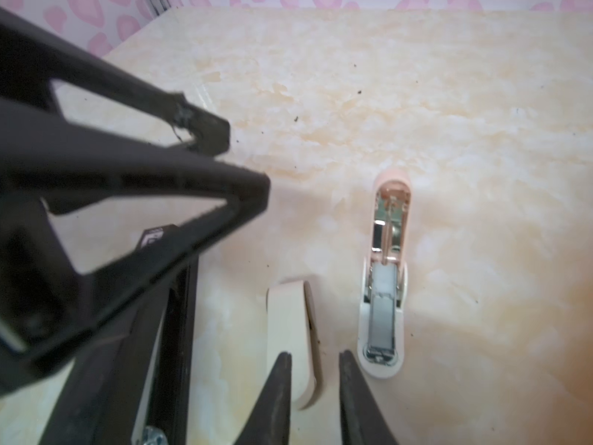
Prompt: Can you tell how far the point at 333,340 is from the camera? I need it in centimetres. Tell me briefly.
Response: It's roughly 16.0 centimetres from the lens.

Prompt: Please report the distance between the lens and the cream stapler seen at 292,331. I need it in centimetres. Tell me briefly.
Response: Estimated at 13.4 centimetres.

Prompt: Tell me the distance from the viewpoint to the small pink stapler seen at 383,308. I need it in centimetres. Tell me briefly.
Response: The depth is 14.7 centimetres.

